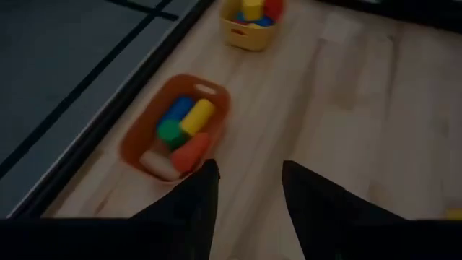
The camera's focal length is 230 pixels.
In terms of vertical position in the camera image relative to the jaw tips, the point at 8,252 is further down.
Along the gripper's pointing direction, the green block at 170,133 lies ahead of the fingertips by 18 cm.
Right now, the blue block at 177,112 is 26 cm from the gripper tips.
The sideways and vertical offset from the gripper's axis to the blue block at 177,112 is 9 cm left and 3 cm down.
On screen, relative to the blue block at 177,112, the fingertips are lower.
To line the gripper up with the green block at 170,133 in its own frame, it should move 9 cm left and 5 cm down.
